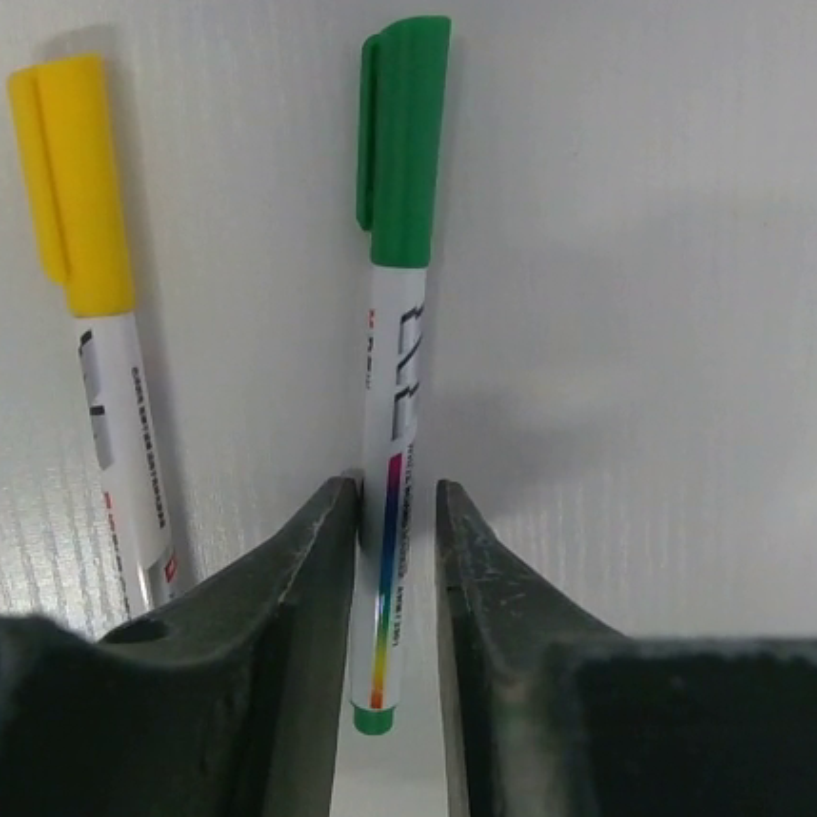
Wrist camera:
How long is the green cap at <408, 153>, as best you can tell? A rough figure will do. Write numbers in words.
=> four centimetres
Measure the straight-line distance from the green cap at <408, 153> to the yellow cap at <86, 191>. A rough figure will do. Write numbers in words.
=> five centimetres
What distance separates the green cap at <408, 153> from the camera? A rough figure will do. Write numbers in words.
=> thirteen centimetres
